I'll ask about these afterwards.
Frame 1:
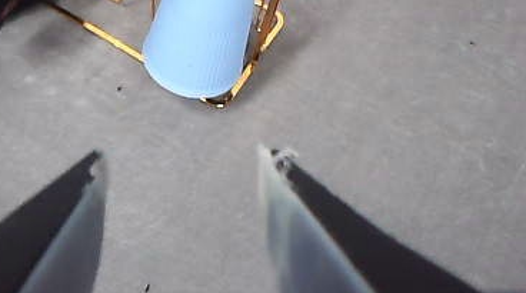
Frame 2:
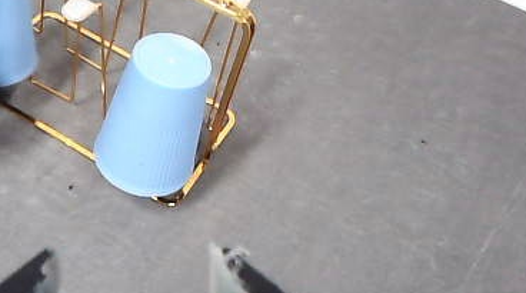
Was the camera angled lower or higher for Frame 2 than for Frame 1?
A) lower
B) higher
B

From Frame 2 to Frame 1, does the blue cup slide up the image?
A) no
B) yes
B

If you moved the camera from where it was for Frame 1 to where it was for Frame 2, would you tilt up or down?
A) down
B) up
B

